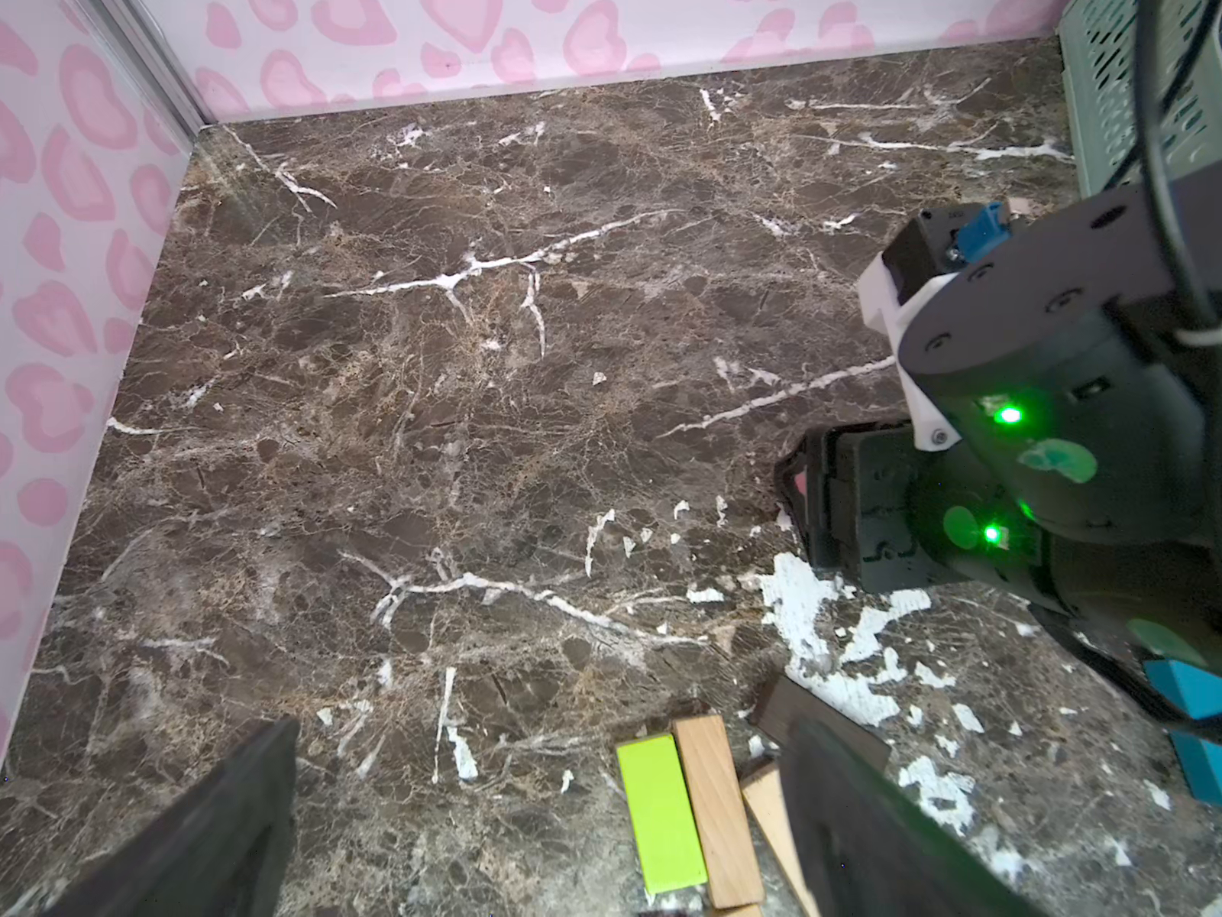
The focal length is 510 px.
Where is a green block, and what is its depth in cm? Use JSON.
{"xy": [669, 848], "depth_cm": 24.9}
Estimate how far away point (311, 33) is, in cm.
47.0
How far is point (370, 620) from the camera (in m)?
0.32
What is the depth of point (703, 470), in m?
0.33
